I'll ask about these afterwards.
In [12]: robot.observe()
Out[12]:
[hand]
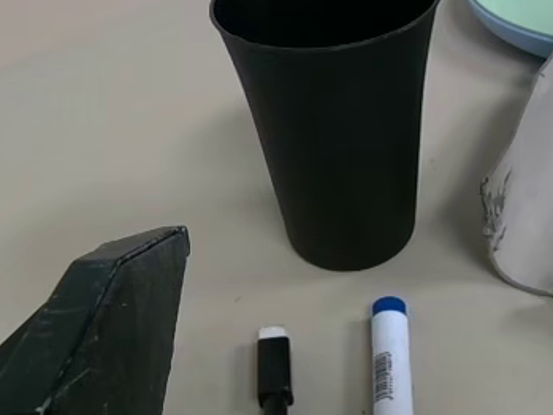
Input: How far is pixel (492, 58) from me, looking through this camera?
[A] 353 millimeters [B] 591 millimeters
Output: A
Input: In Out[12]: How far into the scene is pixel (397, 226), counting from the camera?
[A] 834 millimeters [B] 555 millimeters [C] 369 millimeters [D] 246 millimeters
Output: D
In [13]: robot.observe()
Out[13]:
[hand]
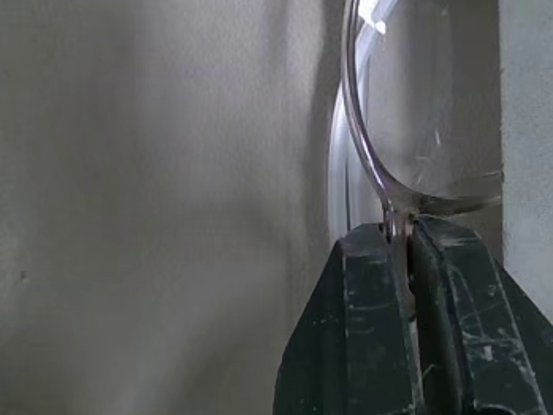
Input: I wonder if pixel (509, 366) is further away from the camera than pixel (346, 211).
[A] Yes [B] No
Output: B
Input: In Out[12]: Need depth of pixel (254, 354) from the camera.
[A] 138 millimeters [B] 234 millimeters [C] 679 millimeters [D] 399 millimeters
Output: B
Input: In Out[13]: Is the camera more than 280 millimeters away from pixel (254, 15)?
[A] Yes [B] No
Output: B
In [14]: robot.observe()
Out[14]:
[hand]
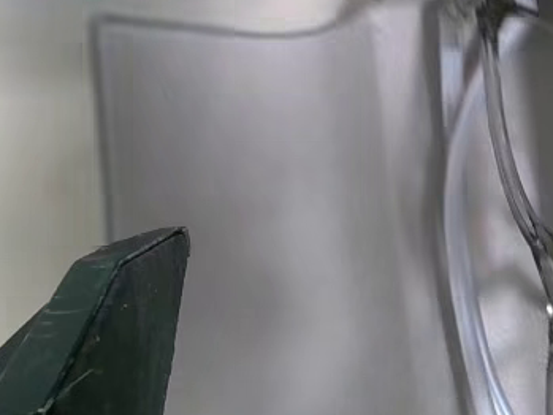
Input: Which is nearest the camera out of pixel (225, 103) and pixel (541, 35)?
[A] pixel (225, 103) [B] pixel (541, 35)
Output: B
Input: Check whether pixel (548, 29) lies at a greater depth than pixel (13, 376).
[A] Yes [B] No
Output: A
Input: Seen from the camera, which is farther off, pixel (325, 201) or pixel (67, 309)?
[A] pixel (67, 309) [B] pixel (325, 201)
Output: B
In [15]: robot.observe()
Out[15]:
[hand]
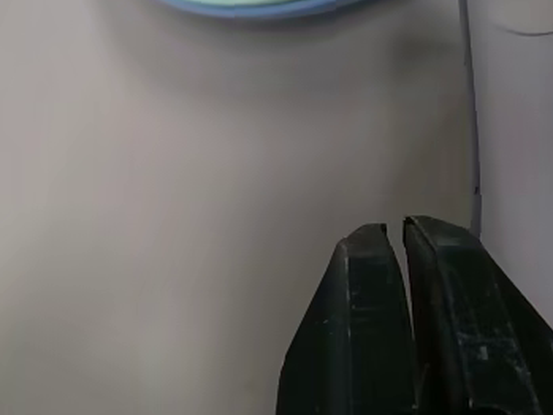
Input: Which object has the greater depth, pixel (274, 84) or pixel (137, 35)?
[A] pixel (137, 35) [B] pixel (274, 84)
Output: A
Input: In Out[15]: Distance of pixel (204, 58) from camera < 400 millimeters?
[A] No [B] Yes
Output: B
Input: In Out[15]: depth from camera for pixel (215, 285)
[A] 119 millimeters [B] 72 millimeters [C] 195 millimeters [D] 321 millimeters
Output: C
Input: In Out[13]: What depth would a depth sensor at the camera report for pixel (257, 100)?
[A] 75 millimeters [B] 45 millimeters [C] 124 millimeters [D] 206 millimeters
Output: C
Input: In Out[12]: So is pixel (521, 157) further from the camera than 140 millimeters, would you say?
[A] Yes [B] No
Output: A
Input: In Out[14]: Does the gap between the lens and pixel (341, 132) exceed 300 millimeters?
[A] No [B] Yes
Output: A
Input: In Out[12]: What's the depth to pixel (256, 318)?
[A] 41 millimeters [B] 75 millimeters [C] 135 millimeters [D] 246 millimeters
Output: D
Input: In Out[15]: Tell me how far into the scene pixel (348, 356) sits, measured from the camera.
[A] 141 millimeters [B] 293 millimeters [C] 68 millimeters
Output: C
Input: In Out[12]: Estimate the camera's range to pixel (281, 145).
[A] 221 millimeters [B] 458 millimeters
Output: A
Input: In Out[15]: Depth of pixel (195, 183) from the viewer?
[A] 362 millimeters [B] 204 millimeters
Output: B
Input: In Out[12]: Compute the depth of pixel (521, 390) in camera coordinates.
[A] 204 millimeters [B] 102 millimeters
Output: A
